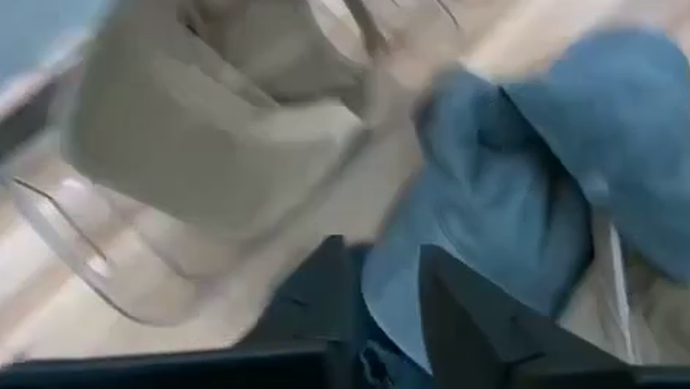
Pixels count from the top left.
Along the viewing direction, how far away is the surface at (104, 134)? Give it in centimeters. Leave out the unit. 28.9
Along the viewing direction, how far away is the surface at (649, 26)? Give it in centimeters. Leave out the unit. 41.8
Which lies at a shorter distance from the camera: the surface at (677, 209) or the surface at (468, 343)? surface at (468, 343)
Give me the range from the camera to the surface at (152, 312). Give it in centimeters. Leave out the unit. 34.9
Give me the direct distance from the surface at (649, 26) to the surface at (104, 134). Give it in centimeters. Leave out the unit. 46.3
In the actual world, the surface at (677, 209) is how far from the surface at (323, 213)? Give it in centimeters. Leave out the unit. 23.9
